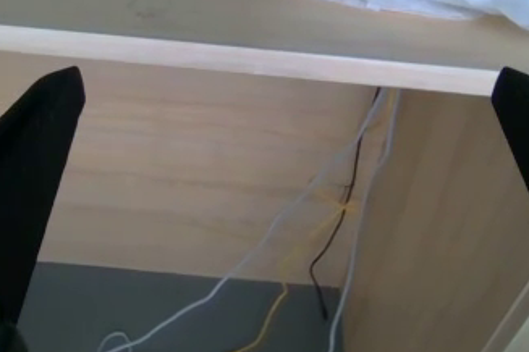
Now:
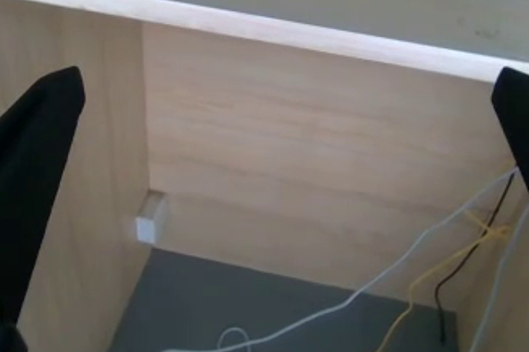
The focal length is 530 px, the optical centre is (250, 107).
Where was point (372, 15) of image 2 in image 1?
[34, 1]
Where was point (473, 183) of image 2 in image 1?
[326, 161]
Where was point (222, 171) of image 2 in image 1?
[81, 173]
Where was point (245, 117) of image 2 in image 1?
[91, 115]
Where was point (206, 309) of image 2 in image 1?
[83, 314]
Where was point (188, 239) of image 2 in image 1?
[64, 245]
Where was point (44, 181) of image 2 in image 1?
on the gripper
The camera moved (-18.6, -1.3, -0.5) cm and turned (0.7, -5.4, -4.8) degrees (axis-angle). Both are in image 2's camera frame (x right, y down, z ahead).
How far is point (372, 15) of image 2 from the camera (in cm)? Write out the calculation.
In image 1: (34, 1)
Lens distortion: small
Without the rotation = (34, 1) rotated by (-0.7, 5.4, 4.8) degrees = (100, -4)
Shift in x = 100 - 372 = -272 px
Pixels from centre = 100 - 250 = -150 px
Depth = (focal length * move right - pixels from centre * move ahead) / shift = (530 * (-18.6) - (-150) * (-0.5)) / (-272) = (-9858 - 75) / (-272) = -9933 / (-272) = 36.5 cm
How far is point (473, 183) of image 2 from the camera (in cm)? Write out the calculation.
In image 1: (326, 161)
Lens distortion: small
Without the rotation = (326, 161) rotated by (-0.7, 5.4, 4.8) degrees = (373, 177)
Shift in x = 373 - 473 = -100 px
Pixels from centre = 373 - 250 = 123 px
Depth = (focal length * move right - pixels from centre * move ahead) / shift = (530 * (-18.6) - 123 * (-0.5)) / (-100) = (-9858 - (-61.5)) / (-100) = -9796.5 / (-100) = 98.0 cm
